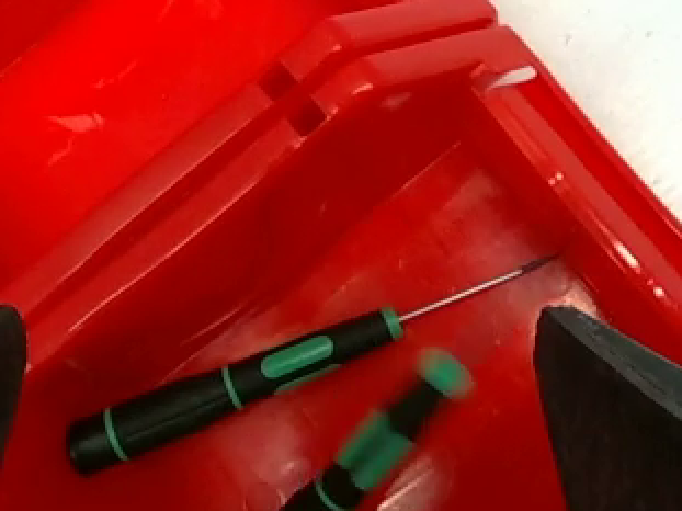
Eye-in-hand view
From this vantage point, how far off is pixel x=82, y=284? I need it in inches. Round it. About 8 inches from the camera.
distance from pixel x=178, y=196 to pixel x=474, y=286? I need it in inches. Round it. 4 inches
Can you tell how far pixel x=474, y=286 is from the camera? I need it in inches. Round it. About 10 inches from the camera.
Is pixel x=97, y=301 more than 15 inches from where the picture was taken? Answer yes or no. No.
